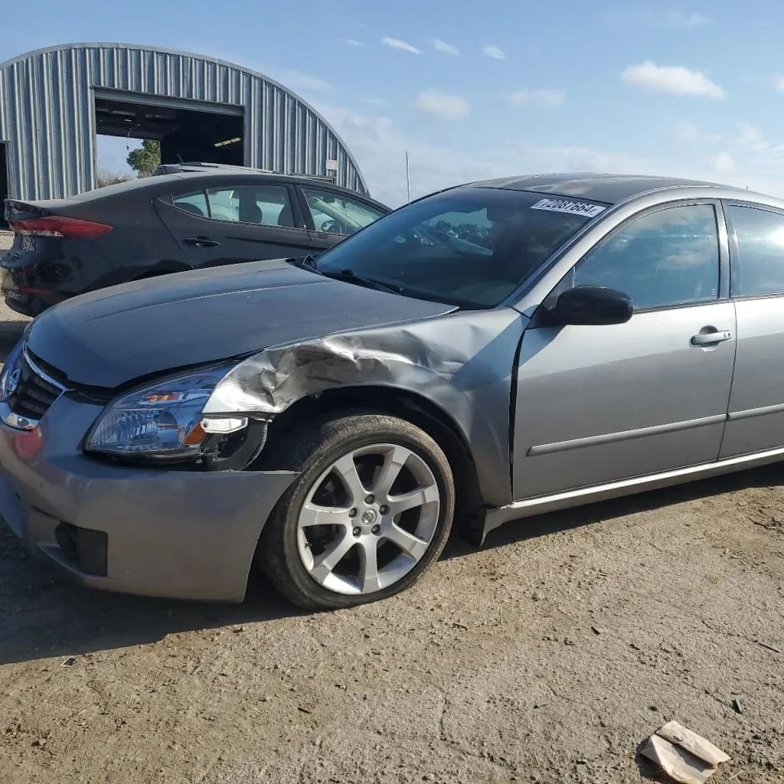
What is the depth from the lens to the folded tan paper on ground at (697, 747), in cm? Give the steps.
Edges: (662, 725), (725, 762)
Real span across the line of sight: about 20.9 cm
Span in pixels = sqrt((725 - 662)^2 + (762 - 725)^2) = 73 px
Focal length: about 860 px
Depth = focal length * real span / span in pixels = 860 * 20.9 / 73 = 246.2 cm
